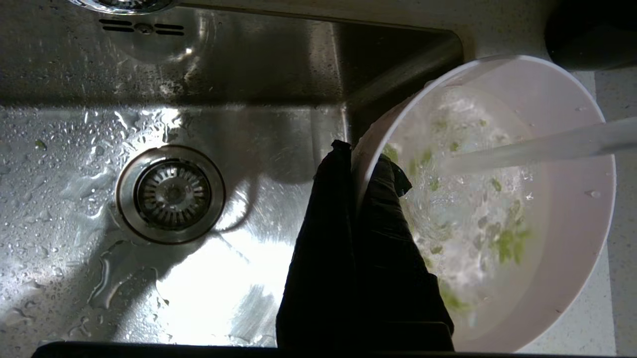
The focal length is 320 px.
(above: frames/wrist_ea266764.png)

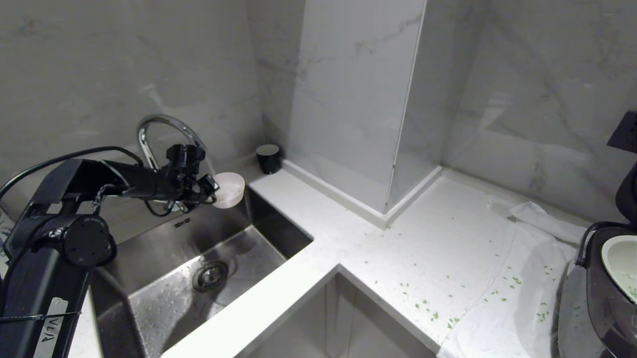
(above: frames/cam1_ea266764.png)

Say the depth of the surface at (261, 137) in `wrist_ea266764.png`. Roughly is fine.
41 centimeters
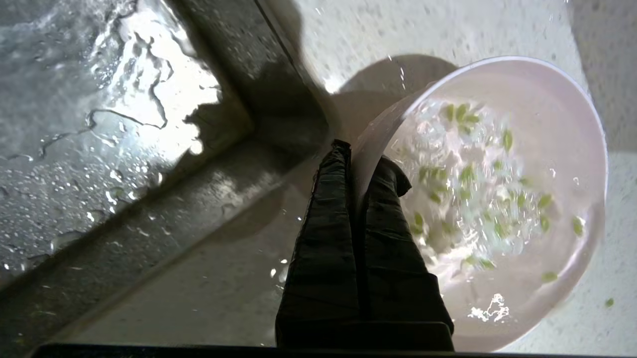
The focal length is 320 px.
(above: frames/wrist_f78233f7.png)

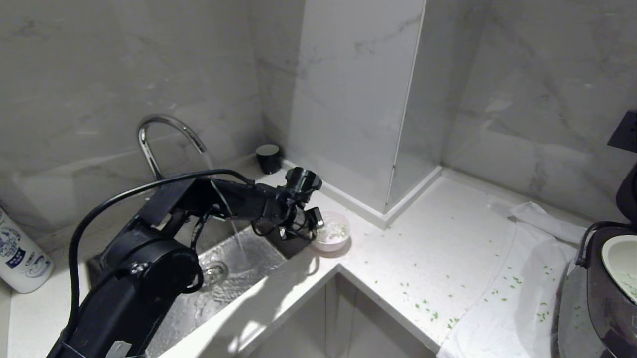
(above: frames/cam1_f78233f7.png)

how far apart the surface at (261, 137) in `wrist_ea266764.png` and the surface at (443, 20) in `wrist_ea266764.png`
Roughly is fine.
24 centimeters
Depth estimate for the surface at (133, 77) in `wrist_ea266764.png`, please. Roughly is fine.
29 centimeters
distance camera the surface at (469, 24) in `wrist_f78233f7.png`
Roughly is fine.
21 centimeters
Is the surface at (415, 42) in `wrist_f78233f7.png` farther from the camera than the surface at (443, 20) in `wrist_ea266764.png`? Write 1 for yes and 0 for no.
0
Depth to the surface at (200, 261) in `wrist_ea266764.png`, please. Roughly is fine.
39 centimeters
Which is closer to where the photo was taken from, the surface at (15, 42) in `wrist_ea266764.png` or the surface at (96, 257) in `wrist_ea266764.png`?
the surface at (15, 42) in `wrist_ea266764.png`
